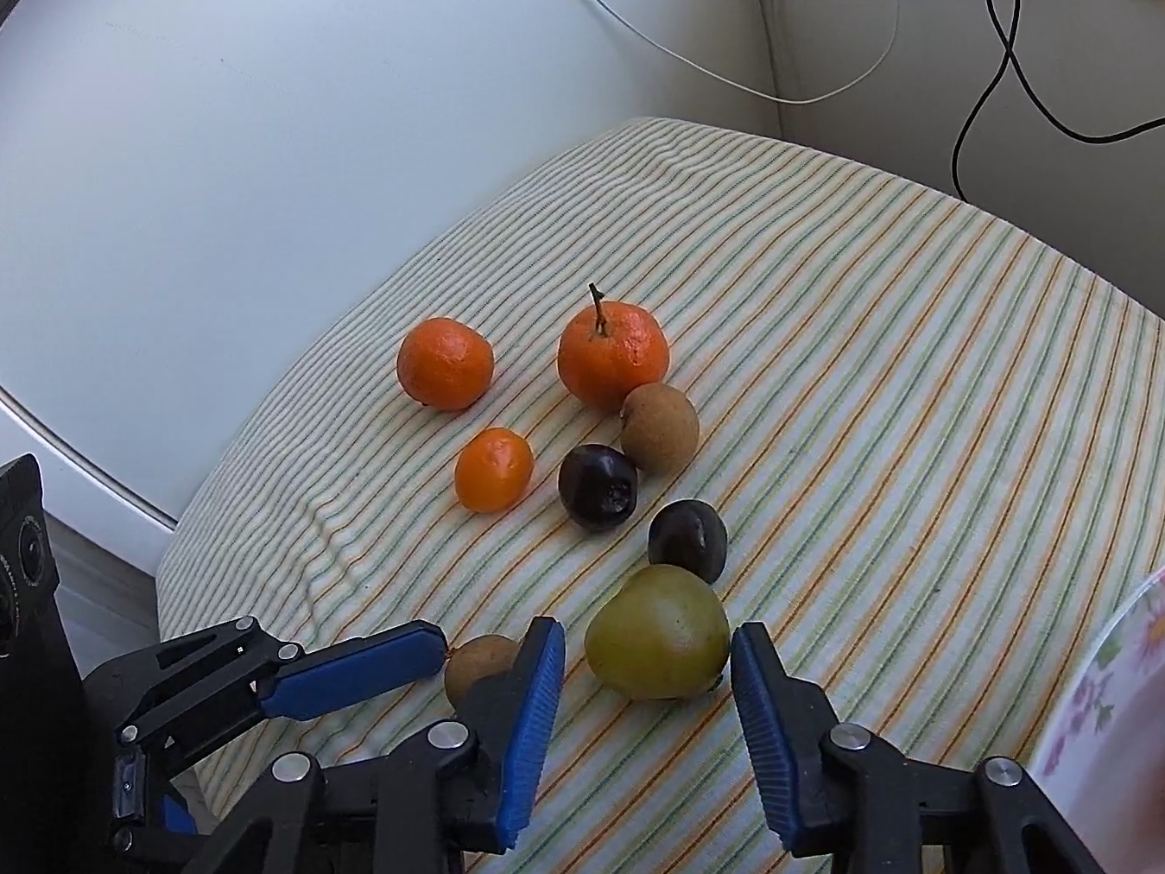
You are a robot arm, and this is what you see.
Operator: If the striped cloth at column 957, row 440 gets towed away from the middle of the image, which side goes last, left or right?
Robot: Left
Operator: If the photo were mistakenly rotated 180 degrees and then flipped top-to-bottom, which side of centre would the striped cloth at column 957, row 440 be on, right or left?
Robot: Left
